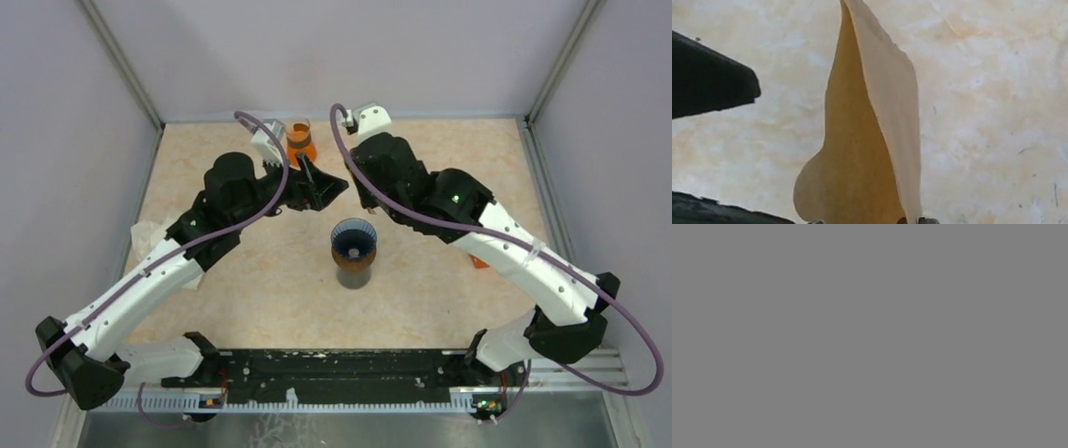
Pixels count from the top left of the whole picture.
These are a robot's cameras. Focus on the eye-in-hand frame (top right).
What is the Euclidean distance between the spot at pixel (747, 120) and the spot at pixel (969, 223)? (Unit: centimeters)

25.1 cm.

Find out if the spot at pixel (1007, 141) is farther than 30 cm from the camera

Yes.

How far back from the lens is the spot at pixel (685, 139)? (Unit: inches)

20.6 in.

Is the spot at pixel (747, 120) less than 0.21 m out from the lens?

No.

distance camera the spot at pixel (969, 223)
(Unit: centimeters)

47.6 cm.

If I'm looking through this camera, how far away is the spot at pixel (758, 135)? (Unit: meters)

0.518 m.

